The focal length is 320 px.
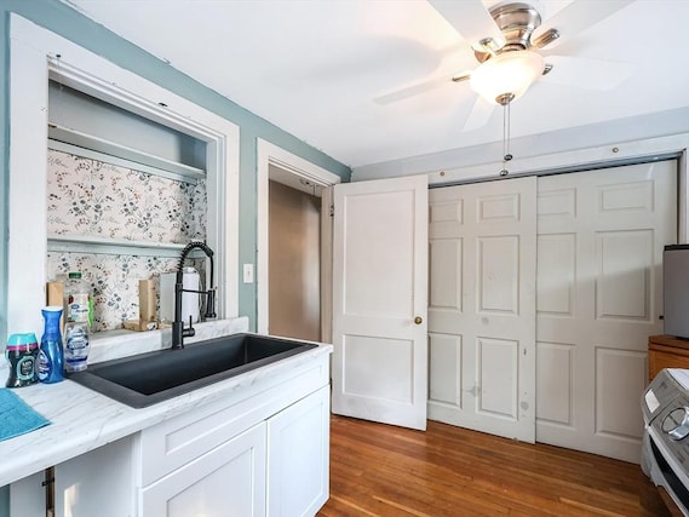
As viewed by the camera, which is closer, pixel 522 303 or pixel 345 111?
pixel 345 111

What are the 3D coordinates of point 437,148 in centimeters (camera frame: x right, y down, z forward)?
(72, -86, 248)

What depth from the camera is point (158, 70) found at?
4.57 ft

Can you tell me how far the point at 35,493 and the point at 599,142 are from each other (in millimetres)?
3182

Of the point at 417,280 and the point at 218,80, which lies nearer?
the point at 218,80

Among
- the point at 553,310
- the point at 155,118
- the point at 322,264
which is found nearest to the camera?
the point at 155,118

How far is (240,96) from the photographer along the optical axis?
1.70 metres

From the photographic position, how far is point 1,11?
0.95m

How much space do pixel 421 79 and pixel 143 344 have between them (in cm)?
174

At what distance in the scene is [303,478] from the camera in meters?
1.38

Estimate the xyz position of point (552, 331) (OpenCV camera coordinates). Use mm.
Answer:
(1454, 508, 2251)

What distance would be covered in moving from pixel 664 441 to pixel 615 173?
2.05 meters

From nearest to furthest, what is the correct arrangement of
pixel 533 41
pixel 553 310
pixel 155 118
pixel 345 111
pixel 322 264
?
pixel 533 41 → pixel 155 118 → pixel 345 111 → pixel 553 310 → pixel 322 264

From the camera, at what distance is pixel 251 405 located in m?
1.11

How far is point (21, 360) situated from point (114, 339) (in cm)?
31

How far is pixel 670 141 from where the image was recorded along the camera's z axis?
6.10ft

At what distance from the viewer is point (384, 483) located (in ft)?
5.83

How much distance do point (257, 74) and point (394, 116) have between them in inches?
33.3

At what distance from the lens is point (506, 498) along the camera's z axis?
169 cm

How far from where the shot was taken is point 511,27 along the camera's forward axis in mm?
1098

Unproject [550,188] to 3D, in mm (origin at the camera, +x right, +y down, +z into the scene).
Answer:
(1453, -497, 2277)

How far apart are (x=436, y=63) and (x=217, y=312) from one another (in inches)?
63.4

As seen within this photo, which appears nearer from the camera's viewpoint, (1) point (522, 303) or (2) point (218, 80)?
(2) point (218, 80)
